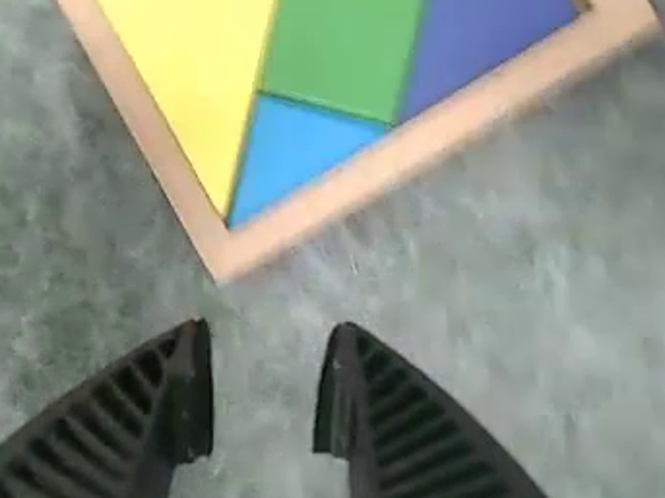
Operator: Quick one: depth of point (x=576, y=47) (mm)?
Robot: 205 millimeters
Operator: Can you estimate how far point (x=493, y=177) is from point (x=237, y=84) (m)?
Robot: 0.069 meters
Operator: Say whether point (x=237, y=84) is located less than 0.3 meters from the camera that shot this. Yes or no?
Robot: yes
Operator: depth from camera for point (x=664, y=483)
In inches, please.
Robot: 8.8 inches
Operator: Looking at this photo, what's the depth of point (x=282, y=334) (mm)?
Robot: 238 millimeters
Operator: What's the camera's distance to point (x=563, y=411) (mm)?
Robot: 226 millimeters
